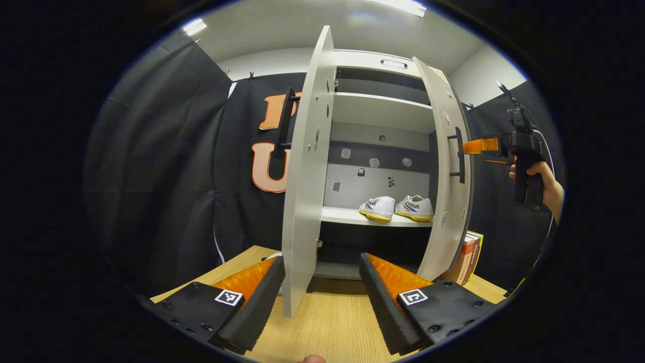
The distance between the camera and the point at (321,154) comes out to 0.353 meters.
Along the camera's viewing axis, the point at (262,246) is 0.957 meters out.
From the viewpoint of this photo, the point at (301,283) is 0.268 meters away.
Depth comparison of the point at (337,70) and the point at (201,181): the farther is the point at (201,181).
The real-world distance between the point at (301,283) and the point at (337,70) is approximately 0.786 meters.
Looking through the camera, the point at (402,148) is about 0.689 meters away.
